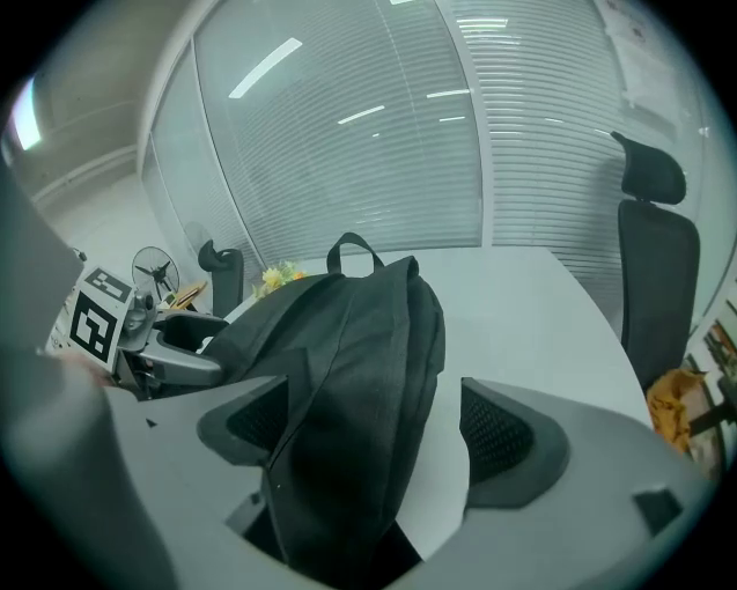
Seen from the camera, which is farther off, point (229, 201) or point (477, 206)?
=> point (229, 201)
If I'm looking through this camera, how far away is point (323, 264)?
=> approximately 66.6 cm
Compute the norm of the vector from point (310, 220) to point (472, 271).
=> approximately 60.6 cm
How far is point (229, 201) located from point (361, 174)?
=> approximately 76.4 cm
